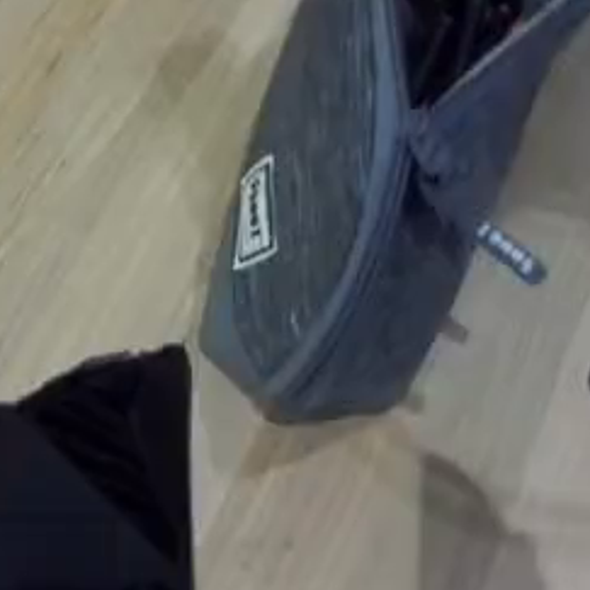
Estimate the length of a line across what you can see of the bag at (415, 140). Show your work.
True size ≈ 8.9 cm
Opposite edges: (276, 70), (499, 183)
Size in the image = √((499 − 276)² + (183 − 70)²) = 250 px
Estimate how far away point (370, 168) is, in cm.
25.4
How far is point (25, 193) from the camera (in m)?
0.346
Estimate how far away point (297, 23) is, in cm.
32.7
